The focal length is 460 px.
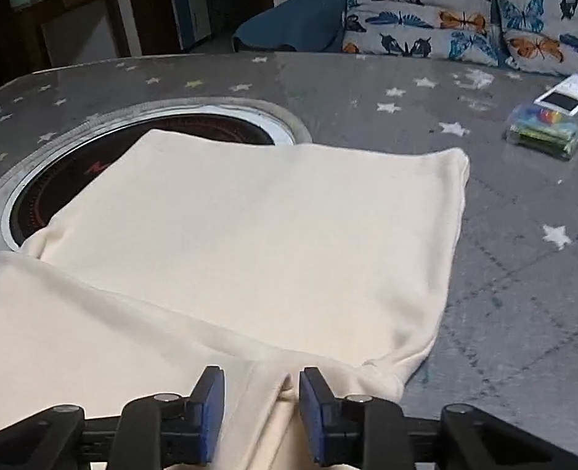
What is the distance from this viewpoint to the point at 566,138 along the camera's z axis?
1.079ft

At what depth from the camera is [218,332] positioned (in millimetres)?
201

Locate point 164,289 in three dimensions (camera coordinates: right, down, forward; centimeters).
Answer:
(-6.8, 3.0, 24.4)

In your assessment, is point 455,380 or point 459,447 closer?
point 459,447

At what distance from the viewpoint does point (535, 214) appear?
0.914ft

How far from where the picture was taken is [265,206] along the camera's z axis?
0.300 m

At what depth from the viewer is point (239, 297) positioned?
234mm

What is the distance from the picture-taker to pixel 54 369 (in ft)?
0.634

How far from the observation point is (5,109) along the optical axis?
61.7cm

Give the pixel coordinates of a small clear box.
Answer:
(546, 130)

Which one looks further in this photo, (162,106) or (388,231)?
(162,106)

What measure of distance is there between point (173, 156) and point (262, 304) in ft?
0.639

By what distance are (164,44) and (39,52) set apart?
864 millimetres

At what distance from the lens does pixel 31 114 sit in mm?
567

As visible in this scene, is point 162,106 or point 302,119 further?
point 162,106

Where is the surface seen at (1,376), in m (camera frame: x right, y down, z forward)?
(-0.143, 0.069, 0.188)

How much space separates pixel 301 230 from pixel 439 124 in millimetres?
201

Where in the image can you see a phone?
(570, 93)

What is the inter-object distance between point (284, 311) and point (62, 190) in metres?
0.263
